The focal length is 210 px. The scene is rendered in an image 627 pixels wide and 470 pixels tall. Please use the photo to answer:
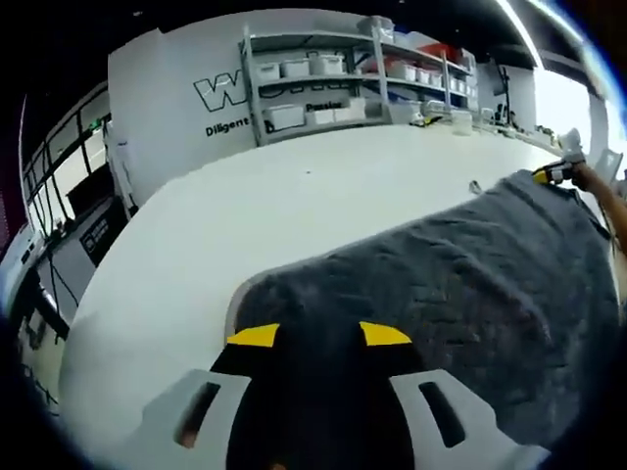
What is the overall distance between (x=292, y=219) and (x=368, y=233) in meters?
0.095

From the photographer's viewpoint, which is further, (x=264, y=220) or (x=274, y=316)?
(x=264, y=220)

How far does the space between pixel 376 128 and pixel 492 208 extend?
0.901 metres

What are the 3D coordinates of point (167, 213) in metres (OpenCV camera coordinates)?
(-0.328, -0.044, 0.366)

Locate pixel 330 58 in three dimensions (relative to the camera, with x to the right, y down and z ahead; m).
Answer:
(0.141, -1.831, 1.584)

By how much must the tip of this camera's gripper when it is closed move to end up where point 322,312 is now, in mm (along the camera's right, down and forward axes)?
(6, 2, 6)

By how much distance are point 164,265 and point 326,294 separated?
208mm

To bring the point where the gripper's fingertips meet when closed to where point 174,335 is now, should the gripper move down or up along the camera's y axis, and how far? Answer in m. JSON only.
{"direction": "down", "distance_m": 0.031}

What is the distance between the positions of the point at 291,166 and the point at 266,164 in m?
0.120

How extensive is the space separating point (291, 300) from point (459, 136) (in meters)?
1.035

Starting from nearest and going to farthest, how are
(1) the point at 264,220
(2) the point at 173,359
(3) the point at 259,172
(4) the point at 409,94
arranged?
(2) the point at 173,359, (1) the point at 264,220, (3) the point at 259,172, (4) the point at 409,94

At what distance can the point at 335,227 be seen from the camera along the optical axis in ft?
0.725

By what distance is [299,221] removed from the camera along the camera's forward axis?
0.242 meters

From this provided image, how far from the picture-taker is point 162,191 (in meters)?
0.589

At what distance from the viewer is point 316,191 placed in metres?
0.312

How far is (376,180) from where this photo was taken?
32.0cm

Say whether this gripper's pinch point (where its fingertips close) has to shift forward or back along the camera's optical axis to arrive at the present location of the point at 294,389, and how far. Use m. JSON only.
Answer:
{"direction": "back", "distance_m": 0.041}

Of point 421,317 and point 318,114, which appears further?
point 318,114

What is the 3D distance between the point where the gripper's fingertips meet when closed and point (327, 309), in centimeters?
1.2

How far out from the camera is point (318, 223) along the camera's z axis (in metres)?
0.232

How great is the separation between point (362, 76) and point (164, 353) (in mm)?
2588

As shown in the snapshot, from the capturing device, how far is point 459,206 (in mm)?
219

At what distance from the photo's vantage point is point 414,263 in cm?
15.3

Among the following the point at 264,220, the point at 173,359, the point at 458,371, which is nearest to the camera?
the point at 458,371

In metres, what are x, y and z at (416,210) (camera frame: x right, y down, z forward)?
(0.119, -0.029, 0.227)

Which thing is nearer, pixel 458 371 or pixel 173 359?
pixel 458 371

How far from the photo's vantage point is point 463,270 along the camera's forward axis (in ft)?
0.444
